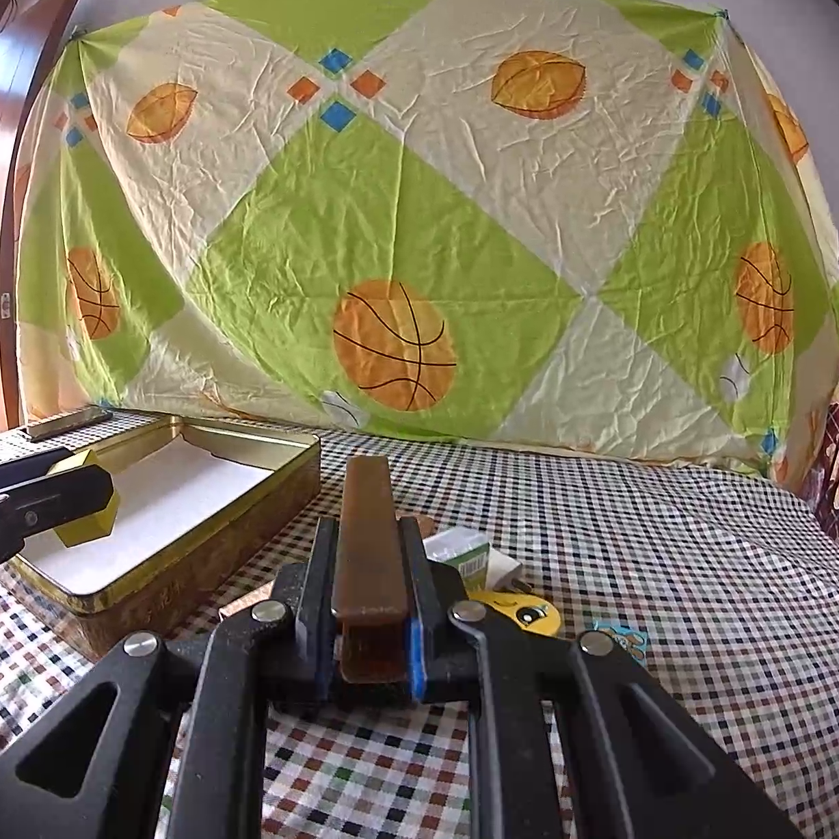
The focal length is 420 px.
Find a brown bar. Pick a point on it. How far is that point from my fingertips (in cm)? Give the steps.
Where the fingertips would meet: at (366, 536), depth ~ 12.9 cm
Brown bar: at (371, 590), depth ~ 8.7 cm
Ahead = object depth - fingertip depth = 8.7 - 12.9 = -4.2 cm
Right of the fingertips ~ 0.1 cm
Down from the fingertips ~ 0.1 cm
Distance = sqrt(ahead**2 + right**2 + down**2) = sqrt((-4.2)**2 + 0.1**2 + 0.1**2) = 4.2 cm
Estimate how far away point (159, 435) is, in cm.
43.7
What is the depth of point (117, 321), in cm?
59.2
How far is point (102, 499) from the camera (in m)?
0.138
